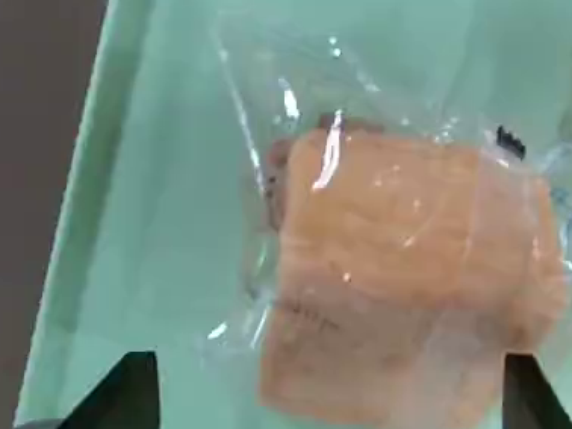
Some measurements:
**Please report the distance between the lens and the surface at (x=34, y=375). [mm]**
The camera is 215 millimeters from the surface at (x=34, y=375).

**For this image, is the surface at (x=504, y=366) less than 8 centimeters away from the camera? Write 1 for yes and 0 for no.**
0

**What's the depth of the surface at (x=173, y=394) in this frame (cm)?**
I'd estimate 21.9 centimeters.

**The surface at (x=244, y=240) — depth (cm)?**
20.2 centimeters from the camera.

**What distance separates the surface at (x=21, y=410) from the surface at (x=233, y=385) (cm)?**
I get 7.1 centimeters.

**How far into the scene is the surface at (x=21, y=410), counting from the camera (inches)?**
About 8.6 inches.

